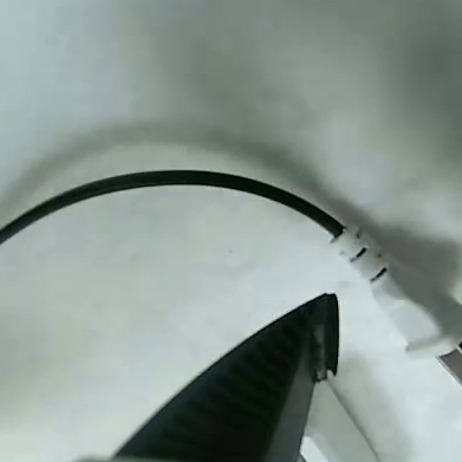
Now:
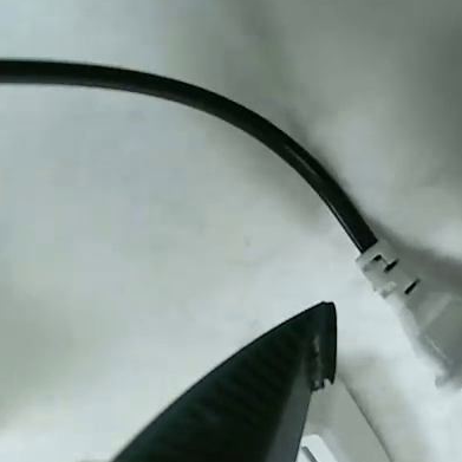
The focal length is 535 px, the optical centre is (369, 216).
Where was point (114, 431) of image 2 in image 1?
out of view
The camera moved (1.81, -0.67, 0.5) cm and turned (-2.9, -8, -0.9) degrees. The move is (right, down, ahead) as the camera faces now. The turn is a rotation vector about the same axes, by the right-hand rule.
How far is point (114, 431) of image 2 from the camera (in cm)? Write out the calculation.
Same point in image 1: out of view, so can't triangulate
Depth ≈ 20.3 cm
